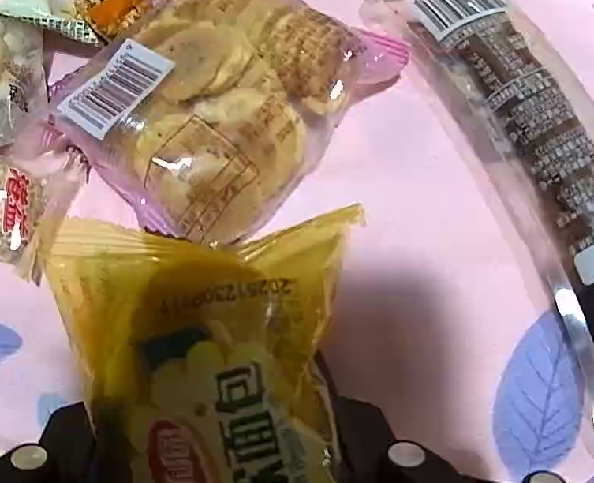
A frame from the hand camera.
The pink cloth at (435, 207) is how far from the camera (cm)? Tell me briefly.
Close to 14.3 centimetres.
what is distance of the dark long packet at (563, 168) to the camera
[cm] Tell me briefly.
Around 12.5 centimetres.
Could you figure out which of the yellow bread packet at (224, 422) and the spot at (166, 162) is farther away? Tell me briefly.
I think the spot at (166, 162).
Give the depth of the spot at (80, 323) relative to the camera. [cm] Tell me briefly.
Depth: 8.9 centimetres.
